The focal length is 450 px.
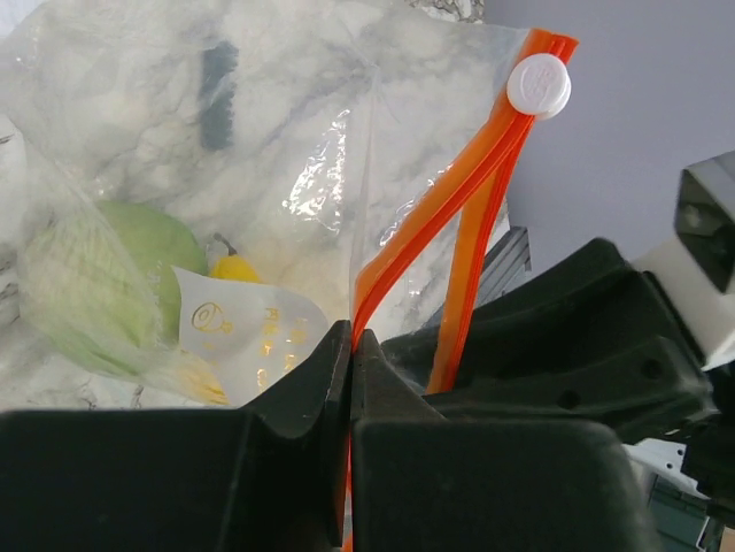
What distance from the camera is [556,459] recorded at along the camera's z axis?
0.03 metres

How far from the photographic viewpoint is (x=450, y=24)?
0.53 meters

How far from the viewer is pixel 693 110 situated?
0.54 meters

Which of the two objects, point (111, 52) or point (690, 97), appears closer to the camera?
point (111, 52)

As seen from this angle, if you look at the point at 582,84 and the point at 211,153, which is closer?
the point at 211,153

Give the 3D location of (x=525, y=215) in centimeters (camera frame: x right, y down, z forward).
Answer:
(26.5, -11.2, 76.7)

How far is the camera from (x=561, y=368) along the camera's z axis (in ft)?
0.65

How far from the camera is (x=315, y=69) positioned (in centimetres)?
39.8

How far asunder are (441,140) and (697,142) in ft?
1.05

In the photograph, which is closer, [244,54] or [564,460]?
[564,460]

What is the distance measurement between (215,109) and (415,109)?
252 millimetres

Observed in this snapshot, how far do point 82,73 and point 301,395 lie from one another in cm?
28.5

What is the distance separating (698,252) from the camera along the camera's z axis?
0.17 m

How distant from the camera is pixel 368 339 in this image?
0.13 metres

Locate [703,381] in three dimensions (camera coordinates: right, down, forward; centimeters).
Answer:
(12.0, 3.6, 16.0)

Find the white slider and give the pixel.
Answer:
(539, 85)

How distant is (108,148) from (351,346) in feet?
0.84

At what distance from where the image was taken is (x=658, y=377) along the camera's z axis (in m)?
0.16

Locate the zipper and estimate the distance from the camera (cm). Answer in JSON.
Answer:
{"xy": [414, 239], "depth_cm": 13.2}
